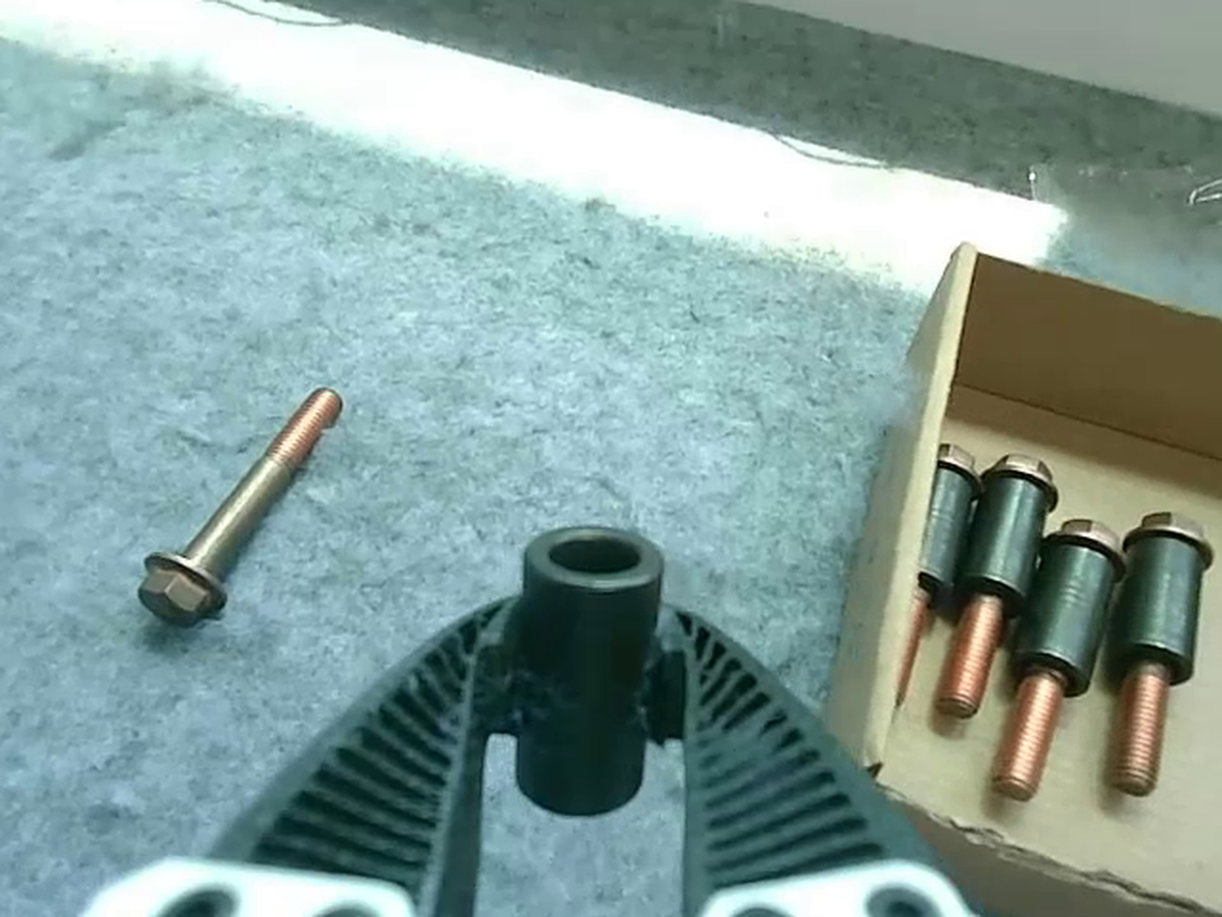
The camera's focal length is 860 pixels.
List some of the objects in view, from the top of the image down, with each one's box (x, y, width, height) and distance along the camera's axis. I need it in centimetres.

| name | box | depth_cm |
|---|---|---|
| cardboard box | [827, 246, 395, 671] | 25.6 |
| bronze hex bolt | [137, 388, 205, 239] | 20.0 |
| bronze hex bolt | [895, 443, 86, 262] | 22.7 |
| bronze hex bolt | [936, 453, 122, 265] | 21.4 |
| bronze hex bolt | [1109, 512, 105, 285] | 21.0 |
| bronze hex bolt | [991, 520, 134, 280] | 20.5 |

